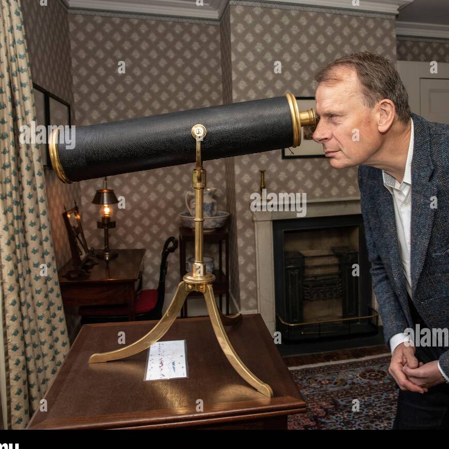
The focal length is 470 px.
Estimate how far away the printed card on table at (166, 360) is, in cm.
122.5
